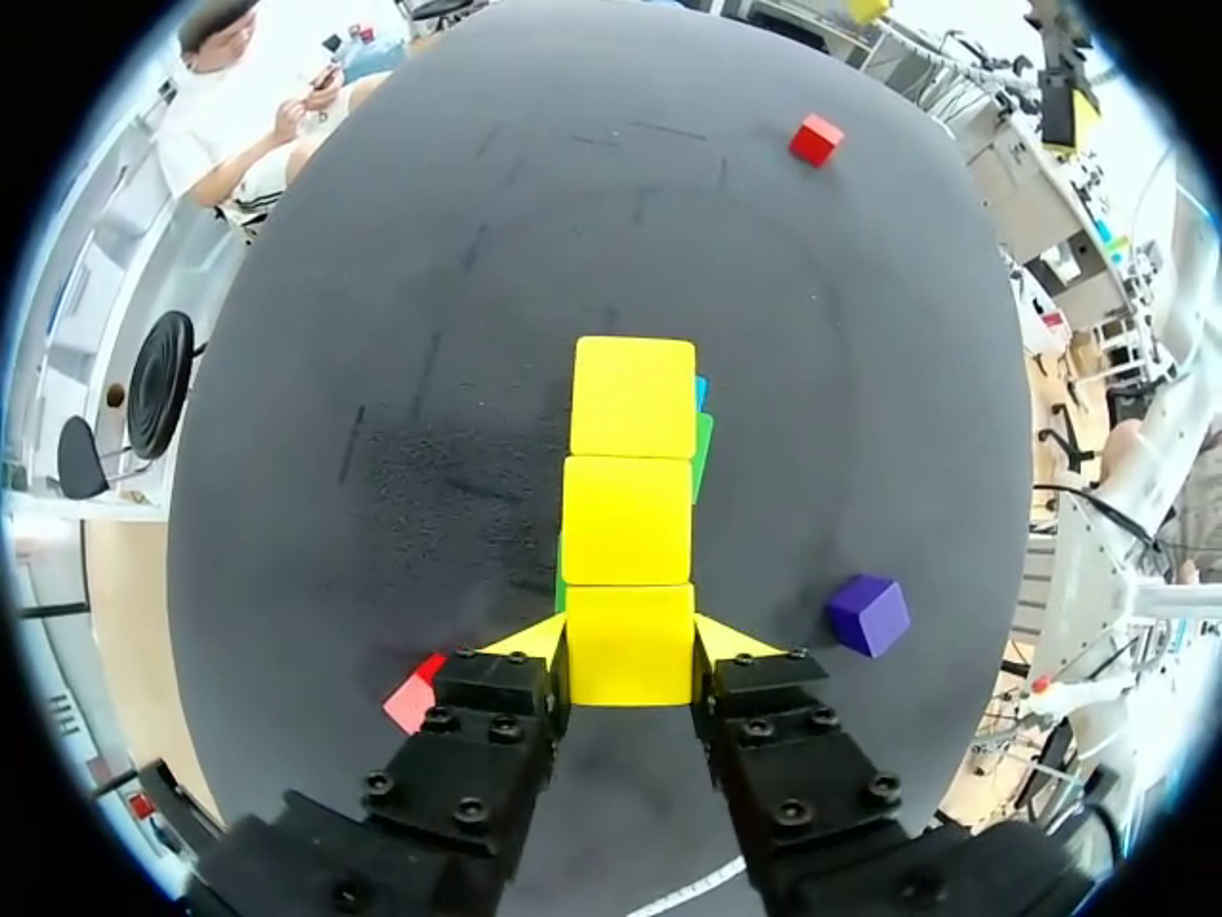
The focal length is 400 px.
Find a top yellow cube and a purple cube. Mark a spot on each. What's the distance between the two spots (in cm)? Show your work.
Top yellow cube: at (634, 383), depth ≈ 9.5 cm
Purple cube: at (867, 610), depth ≈ 16.1 cm
Difference across the image ≈ 14.4 cm
Depth difference = 16.1 − 9.5 = 6.6 cm
Total distance = √(difference across the image² + depth difference²) = √(14.4² + 6.6²) = 15.8 cm
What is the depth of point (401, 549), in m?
0.17
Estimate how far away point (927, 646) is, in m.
0.20
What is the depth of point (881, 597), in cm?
16.2
